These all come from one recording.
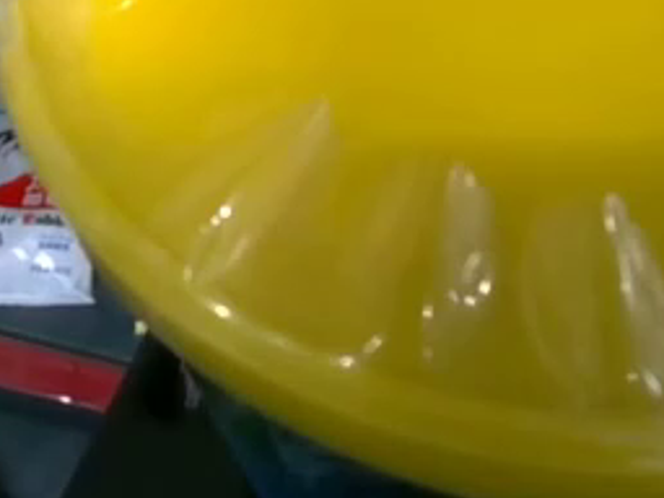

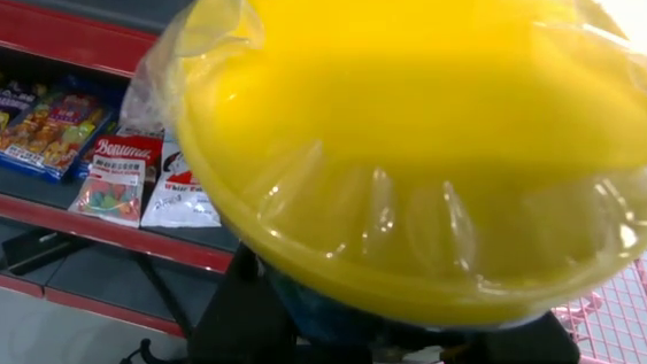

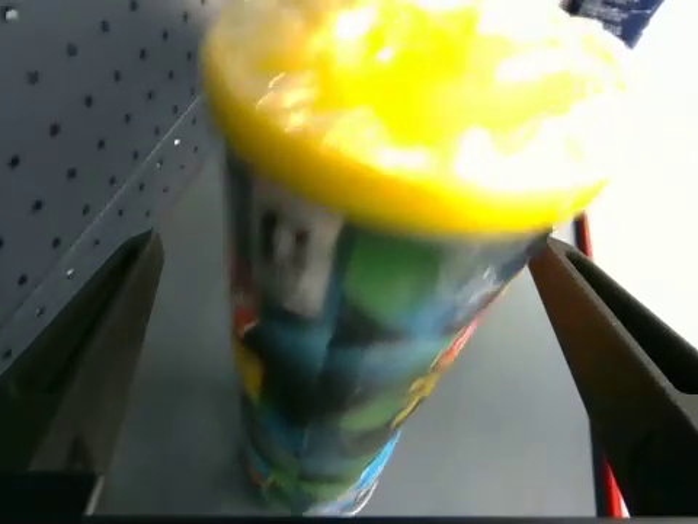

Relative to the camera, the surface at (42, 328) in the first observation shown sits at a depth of 67.3 centimeters.
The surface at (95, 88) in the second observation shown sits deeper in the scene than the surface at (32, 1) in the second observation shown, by 48.4 centimeters.
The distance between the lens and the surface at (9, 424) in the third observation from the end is 103.7 centimeters.
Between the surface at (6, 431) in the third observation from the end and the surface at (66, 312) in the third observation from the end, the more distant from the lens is the surface at (6, 431) in the third observation from the end.
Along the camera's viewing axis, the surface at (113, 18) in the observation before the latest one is 32.5 centimeters out.
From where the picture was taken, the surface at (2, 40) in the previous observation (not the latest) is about 34.4 centimeters away.
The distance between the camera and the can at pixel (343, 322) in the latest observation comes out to 8.0 centimeters.
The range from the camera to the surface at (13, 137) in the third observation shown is 20.2 centimeters.
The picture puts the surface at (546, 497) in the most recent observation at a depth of 23.9 centimeters.
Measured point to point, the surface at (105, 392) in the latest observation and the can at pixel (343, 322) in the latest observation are 4.8 centimeters apart.
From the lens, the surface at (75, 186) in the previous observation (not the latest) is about 70.2 centimeters away.
